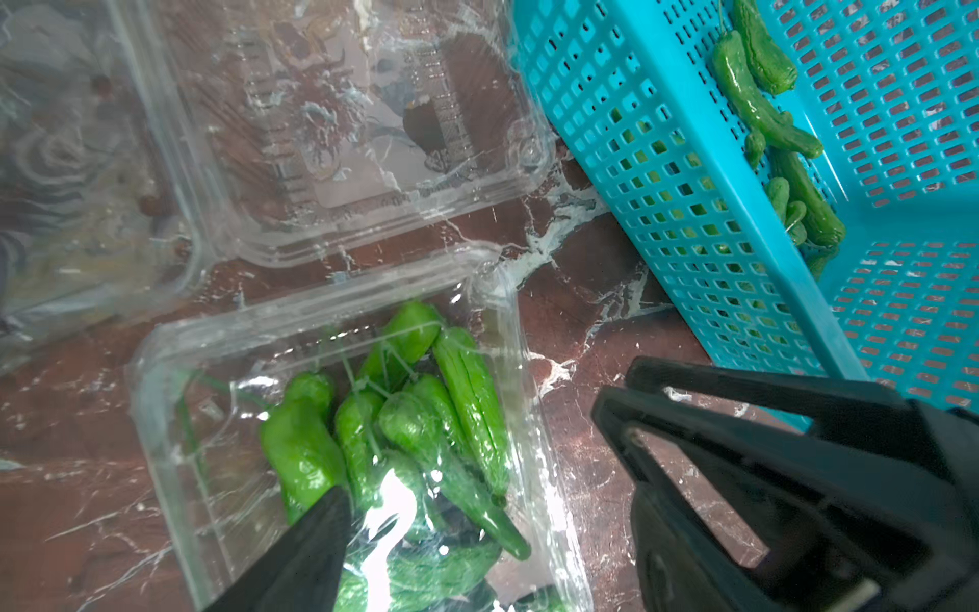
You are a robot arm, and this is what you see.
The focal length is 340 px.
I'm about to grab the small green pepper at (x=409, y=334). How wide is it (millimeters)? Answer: That'd be about 21 mm.
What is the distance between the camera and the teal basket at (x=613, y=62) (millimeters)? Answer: It's about 138 mm away.
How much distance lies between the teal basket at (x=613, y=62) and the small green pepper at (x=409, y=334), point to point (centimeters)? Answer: 13.7 cm
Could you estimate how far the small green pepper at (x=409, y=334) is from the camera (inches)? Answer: The camera is 6.2 in from the small green pepper at (x=409, y=334).
